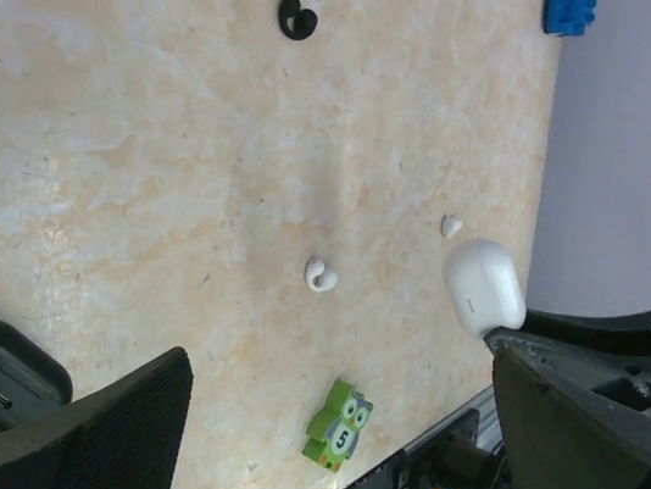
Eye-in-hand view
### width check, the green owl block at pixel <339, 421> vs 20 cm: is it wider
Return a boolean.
False

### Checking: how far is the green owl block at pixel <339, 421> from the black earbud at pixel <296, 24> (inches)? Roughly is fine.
Roughly 12 in

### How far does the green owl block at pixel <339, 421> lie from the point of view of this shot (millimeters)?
Roughly 445 mm

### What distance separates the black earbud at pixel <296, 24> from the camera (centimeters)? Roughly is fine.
Roughly 34 cm

